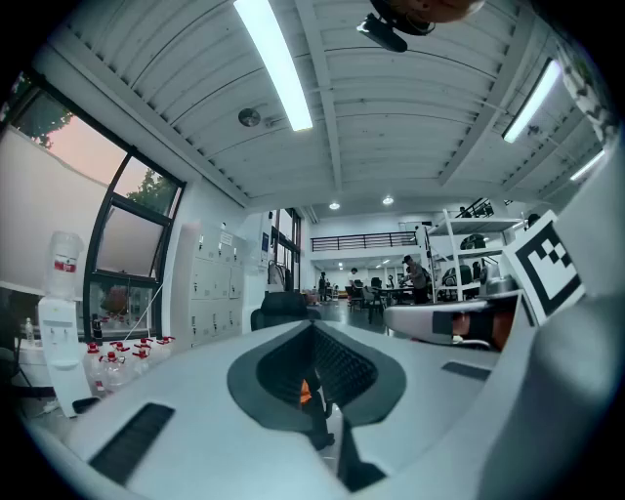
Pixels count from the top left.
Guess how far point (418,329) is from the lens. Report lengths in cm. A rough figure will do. around 10 centimetres
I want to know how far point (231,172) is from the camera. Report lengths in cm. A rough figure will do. around 214 centimetres
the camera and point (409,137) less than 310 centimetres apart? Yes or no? yes
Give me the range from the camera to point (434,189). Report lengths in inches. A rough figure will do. around 85 inches
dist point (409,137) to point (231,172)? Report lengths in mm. around 2728 millimetres
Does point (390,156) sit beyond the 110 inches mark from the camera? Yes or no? no
